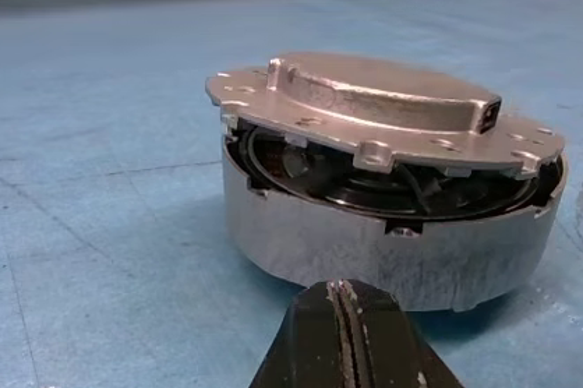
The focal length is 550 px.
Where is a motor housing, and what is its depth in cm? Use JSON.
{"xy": [373, 253], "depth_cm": 11.6}
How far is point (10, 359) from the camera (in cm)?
12.6
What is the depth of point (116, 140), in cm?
23.2
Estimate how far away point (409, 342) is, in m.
0.075
